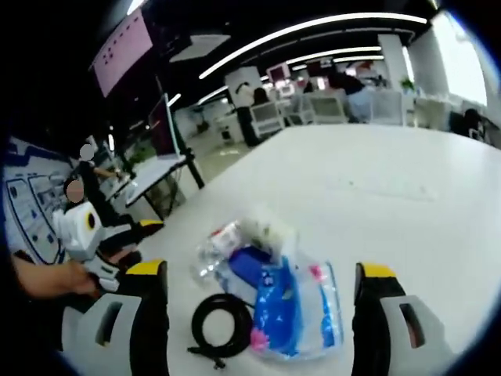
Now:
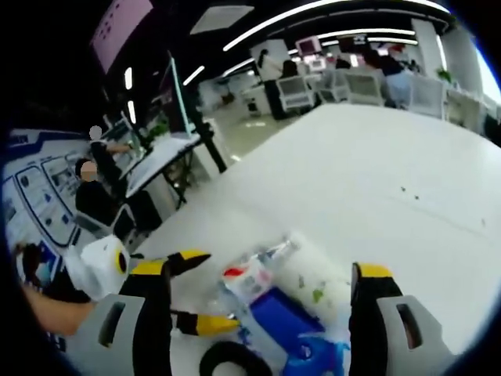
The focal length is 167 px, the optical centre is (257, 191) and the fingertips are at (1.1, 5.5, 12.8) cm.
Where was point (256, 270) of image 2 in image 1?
[230, 229]
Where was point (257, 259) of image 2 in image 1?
[232, 224]
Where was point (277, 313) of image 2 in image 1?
[248, 263]
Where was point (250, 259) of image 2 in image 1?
[226, 225]
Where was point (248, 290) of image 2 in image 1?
[225, 244]
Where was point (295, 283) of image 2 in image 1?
[261, 232]
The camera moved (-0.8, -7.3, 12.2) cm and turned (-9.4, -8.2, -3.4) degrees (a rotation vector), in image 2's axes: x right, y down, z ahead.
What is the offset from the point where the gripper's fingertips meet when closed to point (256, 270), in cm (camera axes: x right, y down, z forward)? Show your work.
In image 1: (230, 229)
Lens distortion: too large to triangulate
Depth by eye ~ 17.3 cm
Right of the camera ~ -0.2 cm
Down from the camera ~ 9.0 cm
From the fingertips = (right, down, depth) - fingertips = (-0.2, 9.0, 17.3) - (1.1, 5.5, 12.8) = (-1.3, 3.5, 4.5) cm
Would closing now pinch that exact spot? no
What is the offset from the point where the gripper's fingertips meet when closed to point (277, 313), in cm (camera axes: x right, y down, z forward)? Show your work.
In image 1: (248, 263)
Lens distortion: too large to triangulate
Depth by eye ~ 16.5 cm
Right of the camera ~ 2.4 cm
Down from the camera ~ 15.2 cm
From the fingertips = (right, down, depth) - fingertips = (2.4, 15.2, 16.5) - (1.1, 5.5, 12.8) = (1.3, 9.7, 3.7) cm
Would closing now pinch that exact spot? no
